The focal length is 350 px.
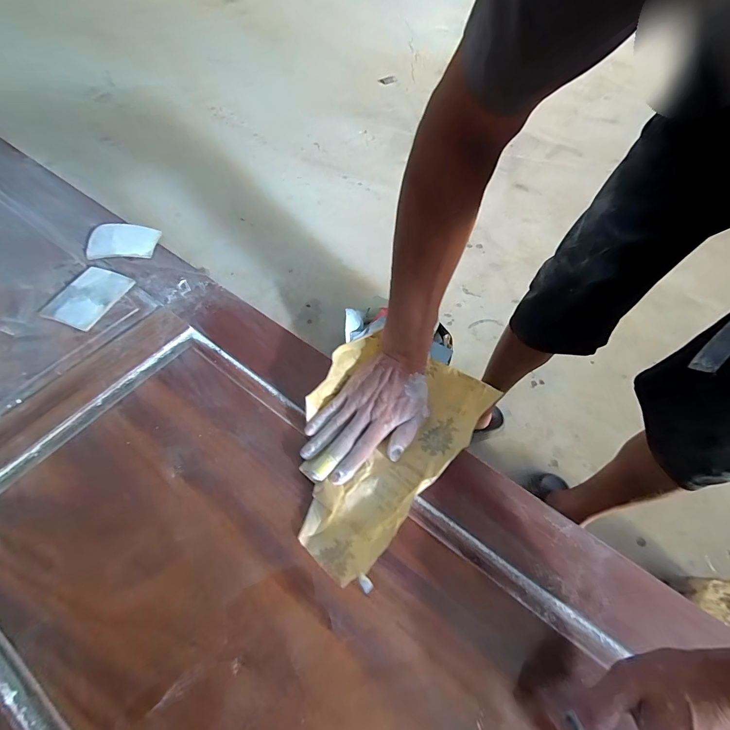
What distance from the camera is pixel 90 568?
1.070 feet

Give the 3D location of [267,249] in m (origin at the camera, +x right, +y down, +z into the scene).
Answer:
(-0.325, -0.387, 1.157)

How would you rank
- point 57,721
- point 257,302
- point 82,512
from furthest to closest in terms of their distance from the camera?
1. point 257,302
2. point 82,512
3. point 57,721

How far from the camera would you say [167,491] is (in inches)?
14.43

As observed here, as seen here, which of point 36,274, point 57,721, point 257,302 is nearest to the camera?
point 57,721

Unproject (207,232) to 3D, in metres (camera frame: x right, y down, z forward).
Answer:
(-0.518, -0.438, 1.142)

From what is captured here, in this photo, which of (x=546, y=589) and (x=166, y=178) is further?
(x=166, y=178)

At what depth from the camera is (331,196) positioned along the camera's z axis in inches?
52.38

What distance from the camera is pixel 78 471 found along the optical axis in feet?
1.212

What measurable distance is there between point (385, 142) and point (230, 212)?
0.791 meters

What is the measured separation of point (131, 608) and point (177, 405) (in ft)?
0.663

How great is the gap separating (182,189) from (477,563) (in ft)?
4.937

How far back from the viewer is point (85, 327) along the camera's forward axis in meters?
0.462

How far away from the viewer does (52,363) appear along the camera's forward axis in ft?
1.435

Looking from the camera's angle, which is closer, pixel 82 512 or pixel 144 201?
pixel 82 512

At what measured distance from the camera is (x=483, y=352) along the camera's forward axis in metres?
0.997

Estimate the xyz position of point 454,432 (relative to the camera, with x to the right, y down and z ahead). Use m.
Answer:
(0.105, 0.080, 0.408)

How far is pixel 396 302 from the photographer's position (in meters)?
0.391

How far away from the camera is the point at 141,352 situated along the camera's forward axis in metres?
0.453

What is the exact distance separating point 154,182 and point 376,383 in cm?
139.1

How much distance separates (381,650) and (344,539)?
3.75 inches

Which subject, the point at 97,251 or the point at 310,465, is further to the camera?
the point at 97,251

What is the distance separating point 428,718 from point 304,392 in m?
0.328
